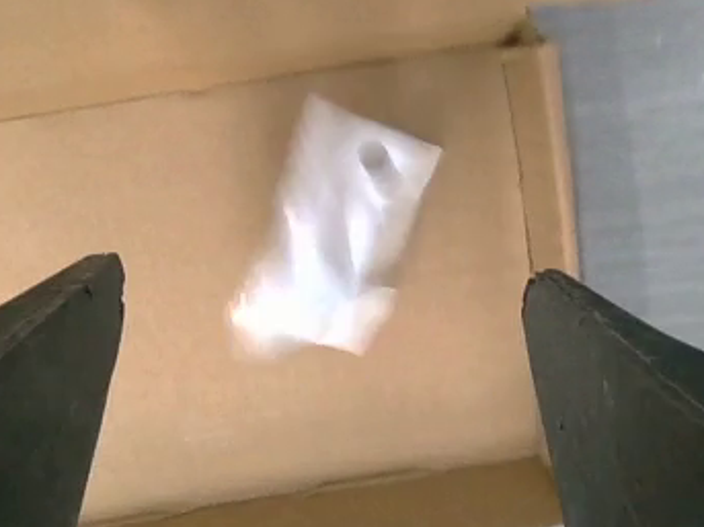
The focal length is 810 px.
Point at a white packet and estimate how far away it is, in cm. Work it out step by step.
Pixel: (333, 232)
Endpoints: (278, 221), (394, 262)
Span in pixels = √((394 - 278)² + (262 - 221)²) = 123 px
Physical span ≈ 3.9 cm
Distance from the camera = focal length · physical span / span in pixels = 810 · 3.9 / 123 = 25.7 cm
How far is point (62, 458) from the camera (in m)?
0.11
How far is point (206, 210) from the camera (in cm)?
25.7
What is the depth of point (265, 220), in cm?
25.6
